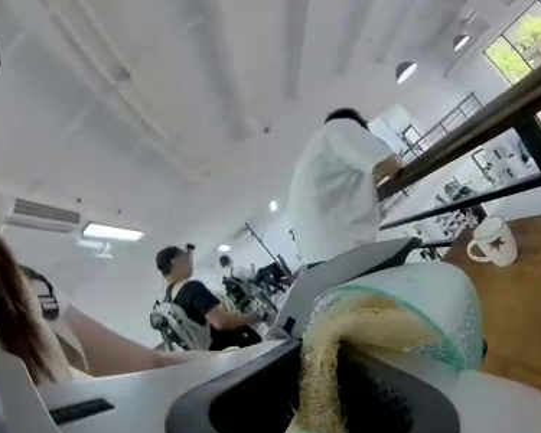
Input: For this image, determine the depth of the spot at pixel 318,77. Give it in cm.
Output: 373 centimeters
Input: What's the camera's distance to the cup at 442,303 in cm?
Output: 8 centimeters
Input: So how far away from us is the spot at pixel 410,397 in this picture in cm?
Output: 4 centimeters
Input: If I'm looking through this camera, how far away is the spot at pixel 328,62 in cm?
Output: 349 centimeters
Input: Determine the distance from the cup at 442,303 to the spot at pixel 328,62. Give it in cm.
Output: 455 centimeters
Input: Check which of the spot at pixel 432,158 and the spot at pixel 253,374 is farther from the camera.
Output: The spot at pixel 432,158
